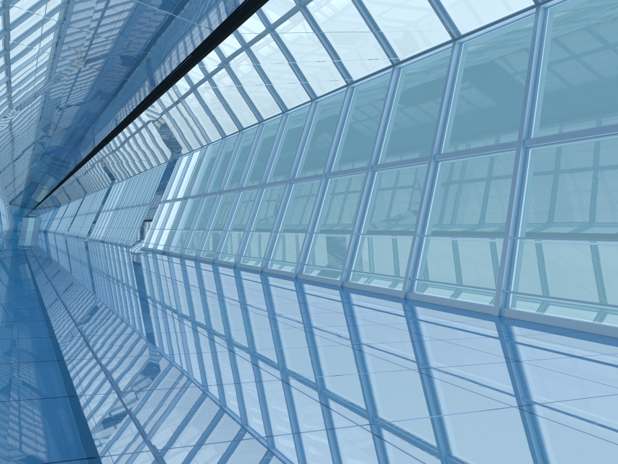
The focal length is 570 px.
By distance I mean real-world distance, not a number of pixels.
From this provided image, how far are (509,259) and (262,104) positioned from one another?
28.6 feet

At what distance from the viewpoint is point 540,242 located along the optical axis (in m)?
51.3

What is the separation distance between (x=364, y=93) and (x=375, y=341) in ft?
128

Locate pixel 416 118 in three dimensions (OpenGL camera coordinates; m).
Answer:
(8.66, 8.82, -45.48)

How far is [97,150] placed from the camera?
21750 millimetres

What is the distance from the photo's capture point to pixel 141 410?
3.33 m

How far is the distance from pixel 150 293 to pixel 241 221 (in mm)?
26164

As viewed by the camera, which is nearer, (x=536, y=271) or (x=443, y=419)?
(x=443, y=419)

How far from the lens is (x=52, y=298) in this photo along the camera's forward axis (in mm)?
7929

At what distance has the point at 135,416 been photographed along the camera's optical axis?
3.23m

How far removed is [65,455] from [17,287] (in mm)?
7336

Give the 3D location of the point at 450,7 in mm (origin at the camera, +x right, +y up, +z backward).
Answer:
(2076, 3160, -7795)

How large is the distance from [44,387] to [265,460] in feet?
5.43

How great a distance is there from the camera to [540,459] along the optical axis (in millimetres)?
2863

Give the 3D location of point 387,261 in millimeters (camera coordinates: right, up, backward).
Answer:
(5352, -1846, -41554)

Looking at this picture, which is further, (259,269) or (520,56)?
(520,56)

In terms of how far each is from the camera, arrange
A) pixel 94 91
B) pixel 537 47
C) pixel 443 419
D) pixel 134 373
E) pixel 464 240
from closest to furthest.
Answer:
pixel 443 419
pixel 134 373
pixel 537 47
pixel 94 91
pixel 464 240

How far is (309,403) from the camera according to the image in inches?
141

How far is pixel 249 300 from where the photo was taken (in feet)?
28.2

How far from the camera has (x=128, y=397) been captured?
11.7ft

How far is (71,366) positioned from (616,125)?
20.5 feet

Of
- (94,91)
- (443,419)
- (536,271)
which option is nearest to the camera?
(443,419)

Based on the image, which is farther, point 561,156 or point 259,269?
point 561,156
